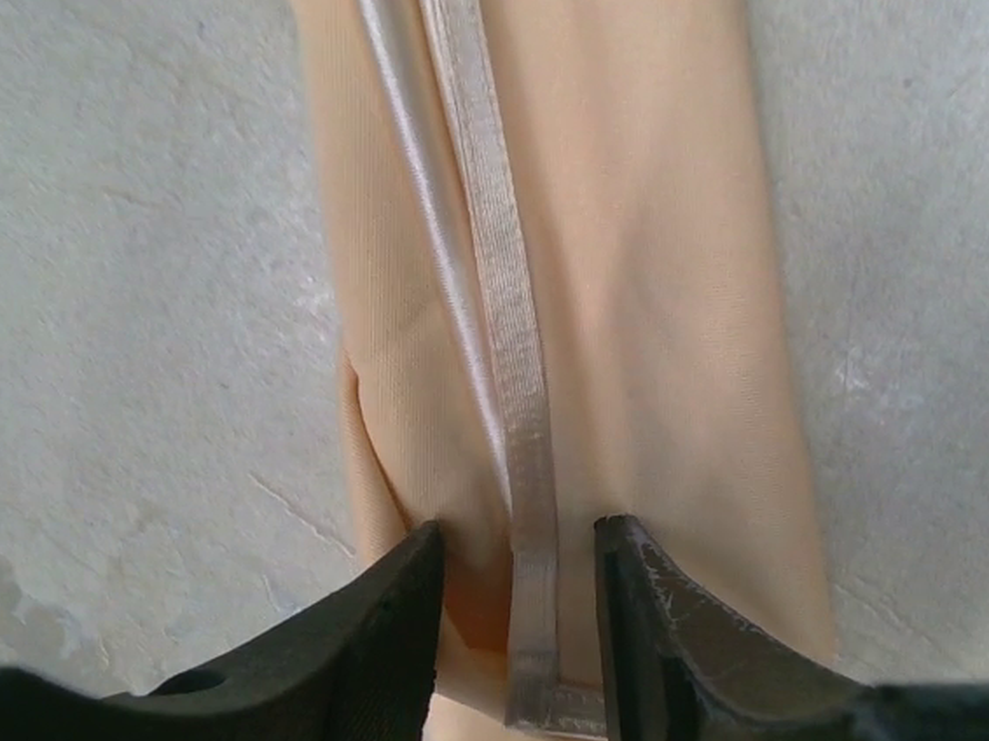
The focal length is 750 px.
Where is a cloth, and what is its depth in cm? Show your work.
Pixel: (675, 439)
Edges: (342, 406), (783, 342)
Size in pixels = √((783 − 342)² + (406 − 342)²) = 446 px
Real size ≈ 8.3 cm
Distance = focal length × real size ÷ size in pixels = 750 × 8.3 ÷ 446 = 14.0 cm
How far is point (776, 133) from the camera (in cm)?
12.8
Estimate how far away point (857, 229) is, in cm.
13.2
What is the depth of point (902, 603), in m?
0.159
